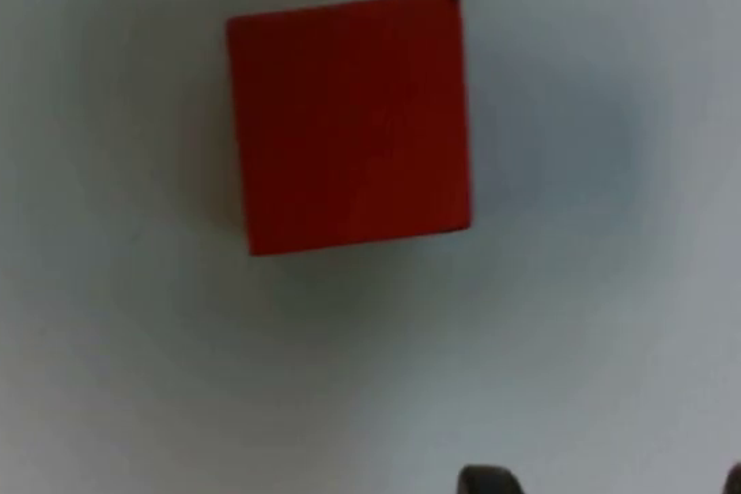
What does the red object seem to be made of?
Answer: It seems to be made of painted wood or plastic.
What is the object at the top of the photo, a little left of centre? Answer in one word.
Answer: Cube
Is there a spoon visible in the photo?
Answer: No, there is no spoon visible in the photo.
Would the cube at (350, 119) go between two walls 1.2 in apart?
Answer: no
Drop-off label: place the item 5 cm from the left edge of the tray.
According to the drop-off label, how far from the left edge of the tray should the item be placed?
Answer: The item should be placed 5 cm from the left edge of the tray.
